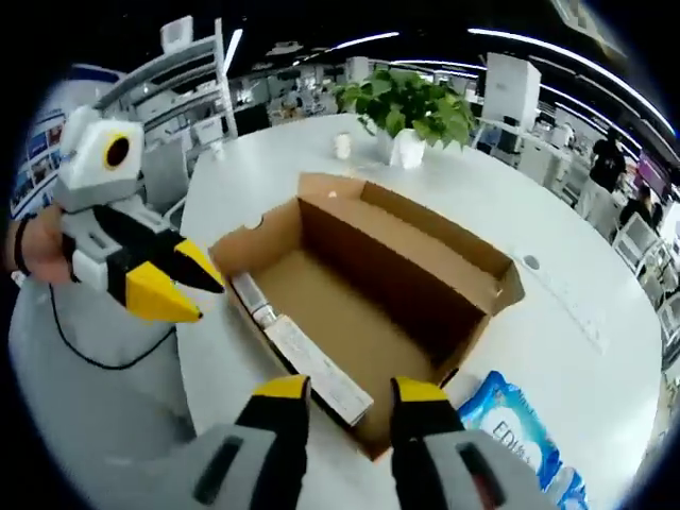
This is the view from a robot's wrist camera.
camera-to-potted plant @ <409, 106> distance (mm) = 423
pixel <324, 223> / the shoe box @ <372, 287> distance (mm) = 108
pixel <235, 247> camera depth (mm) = 281
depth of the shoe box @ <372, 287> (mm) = 292
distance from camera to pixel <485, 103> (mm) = 3231
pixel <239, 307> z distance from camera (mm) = 218
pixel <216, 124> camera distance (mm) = 1417
